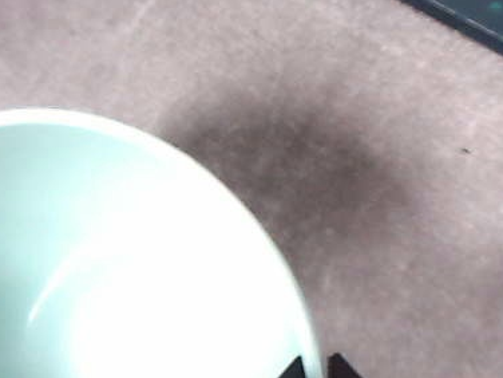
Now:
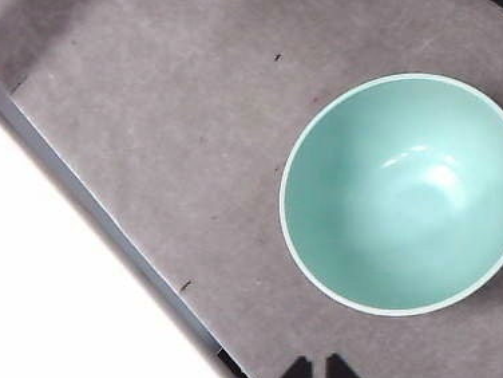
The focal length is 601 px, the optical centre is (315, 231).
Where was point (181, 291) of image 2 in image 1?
out of view
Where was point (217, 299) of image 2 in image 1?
out of view
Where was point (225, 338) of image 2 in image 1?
out of view
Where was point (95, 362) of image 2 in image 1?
out of view
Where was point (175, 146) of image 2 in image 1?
out of view
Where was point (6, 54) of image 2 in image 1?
out of view
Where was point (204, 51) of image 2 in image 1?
out of view
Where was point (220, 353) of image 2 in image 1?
out of view
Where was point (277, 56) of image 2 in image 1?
out of view
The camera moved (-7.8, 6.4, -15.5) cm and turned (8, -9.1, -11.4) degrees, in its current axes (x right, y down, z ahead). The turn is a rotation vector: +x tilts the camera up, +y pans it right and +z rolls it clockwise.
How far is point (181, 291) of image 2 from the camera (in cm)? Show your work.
Same point in image 1: out of view, so can't triangulate
Depth ≈ 37.2 cm
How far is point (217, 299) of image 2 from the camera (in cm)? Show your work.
Same point in image 1: out of view, so can't triangulate
Depth ≈ 36.3 cm
